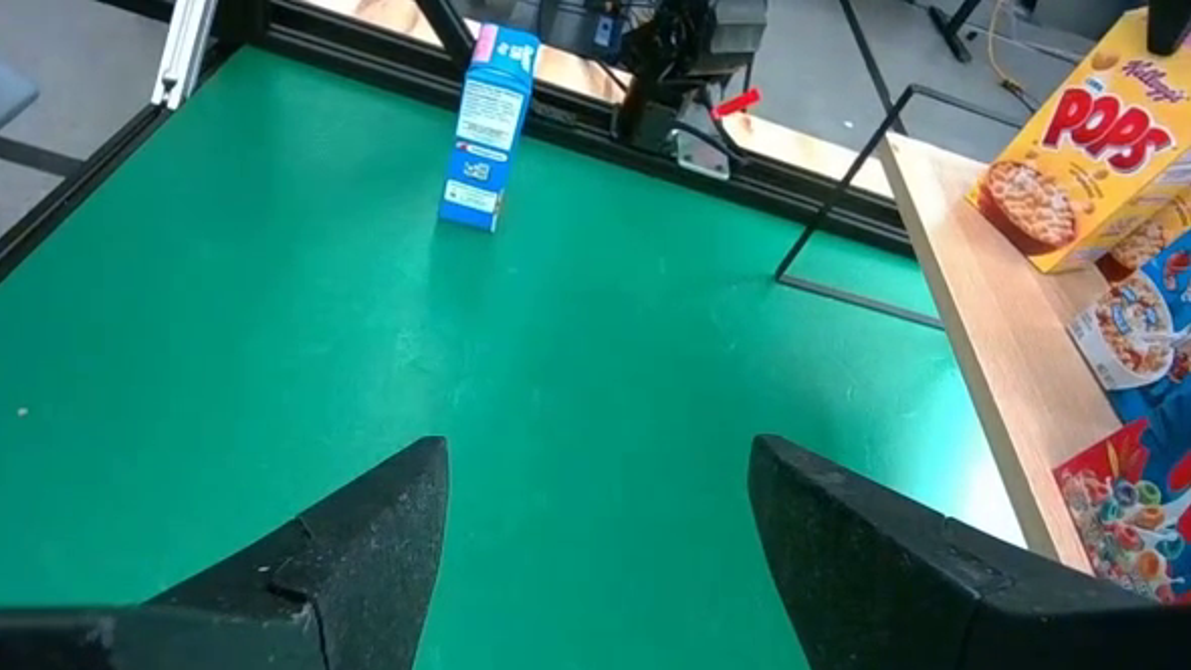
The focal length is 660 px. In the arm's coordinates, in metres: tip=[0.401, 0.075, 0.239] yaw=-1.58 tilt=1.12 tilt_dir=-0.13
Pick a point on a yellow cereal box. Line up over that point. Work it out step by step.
Yellow cereal box: at (1169, 214)
Where the gripper would land: below the picture
Gap right in the picture ≈ 0.363 m
Gap up in the picture ≈ 0.252 m
Picture right, in the arm's axes = (cos(yaw), sin(yaw)) = (cos(-1.58), sin(-1.58)) = (-0.009, -1.000)
Picture up, in the arm's axes = (-sin(yaw), cos(yaw)) = (1.000, -0.009)
Move = gap right × picture right + gap up × picture up = 0.363 × (-0.009, -1.000) + 0.252 × (1.000, -0.009) = (0.249, -0.365) m
New position = tip + move = (0.401, 0.075) + (0.249, -0.365) = (0.650, -0.290) m
Distance to move = √(0.249² + (-0.365)²) = 0.442 m
Lined up before moving (within 0.02 m)? 0.442 ≥ 0.02, so no
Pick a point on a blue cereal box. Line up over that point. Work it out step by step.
Blue cereal box: at (1137, 331)
Where the gripper would land: below the picture
Gap right in the picture ≈ 0.299 m
Gap up in the picture ≈ 0.165 m
Picture right, in the arm's axes = (cos(yaw), sin(yaw)) = (cos(-1.58), sin(-1.58)) = (-0.009, -1.000)
Picture up, in the arm's axes = (-sin(yaw), cos(yaw)) = (1.000, -0.009)
Move = gap right × picture right + gap up × picture up = 0.299 × (-0.009, -1.000) + 0.165 × (1.000, -0.009) = (0.162, -0.300) m
New position = tip + move = (0.401, 0.075) + (0.162, -0.300) = (0.563, -0.225) m
Distance to move = √(0.162² + (-0.300)²) = 0.341 m
Lined up before moving (within 0.02 m)? 0.341 ≥ 0.02, so no
